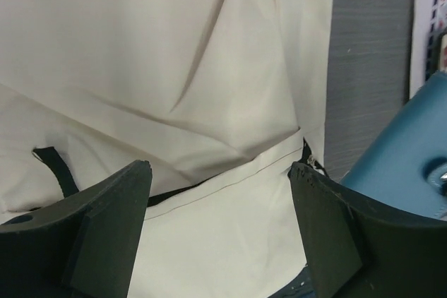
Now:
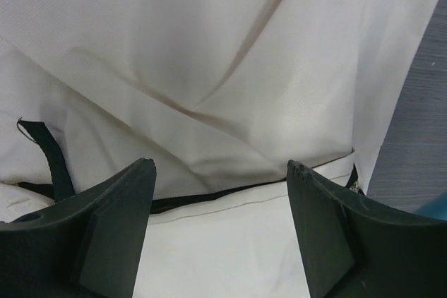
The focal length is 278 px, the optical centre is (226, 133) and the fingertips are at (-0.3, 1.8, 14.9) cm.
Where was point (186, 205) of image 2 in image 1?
[174, 195]
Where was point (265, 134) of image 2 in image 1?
[227, 128]
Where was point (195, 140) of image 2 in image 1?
[172, 142]
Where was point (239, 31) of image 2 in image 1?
[188, 51]
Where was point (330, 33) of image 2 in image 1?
[257, 42]
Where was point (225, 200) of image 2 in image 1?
[206, 187]
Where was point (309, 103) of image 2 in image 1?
[255, 97]
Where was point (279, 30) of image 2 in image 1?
[218, 46]
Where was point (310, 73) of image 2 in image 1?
[250, 74]
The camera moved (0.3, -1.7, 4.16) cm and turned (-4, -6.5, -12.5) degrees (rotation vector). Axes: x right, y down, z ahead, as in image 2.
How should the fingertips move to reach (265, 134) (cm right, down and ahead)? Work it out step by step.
Same point in image 1: (227, 128)
Lens distortion: small
Corrected for the turn = (227, 128) rotated by (4, 6.5, 12.5) degrees = (262, 112)
Disparity in y = 112 − 134 = -22 px
Pixels from centre = 112 − 133 = -21 px
Depth = (focal length × move down − pixels from centre × move ahead) / disparity = (278 × (-1.7) − (-21) × 4.16) / (-22) = (-472.6 − (-87.36)) / (-22) = -385.24 / (-22) = 17.5 cm
Right of the camera = (x − centre x) × depth / focal length = (265 − 226) × 17.5 / 278 = 2.5 cm
Down from the camera = (y − centre y) × depth / focal length = (134 − 133) × 17.5 / 278 = 0.1 cm
Offset = (right, down, depth) − fingertips = (2.5, 0.1, 17.5) − (-0.3, 1.8, 14.9) = (2.8, -1.7, 2.6) cm
Between the fingers? no
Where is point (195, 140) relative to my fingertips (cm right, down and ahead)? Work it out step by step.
Same point in image 1: (172, 142)
Lens distortion: small
Corrected for the turn = (172, 142) rotated by (4, 6.5, 12.5) degrees = (205, 114)
Disparity in y = 114 − 140 = -26 px
Pixels from centre = 114 − 133 = -19 px
Depth = (focal length × move down − pixels from centre × move ahead) / disparity = (278 × (-1.7) − (-19) × 4.16) / (-26) = (-472.6 − (-79.04)) / (-26) = -393.56 / (-26) = 15.1 cm
Right of the camera = (x − centre x) × depth / focal length = (195 − 226) × 15.1 / 278 = -1.7 cm
Down from the camera = (y − centre y) × depth / focal length = (140 − 133) × 15.1 / 278 = 0.4 cm
Offset = (right, down, depth) − fingertips = (-1.7, 0.4, 15.1) − (-0.3, 1.8, 14.9) = (-1.4, -1.4, 0.2) cm
Between the fingers? maybe
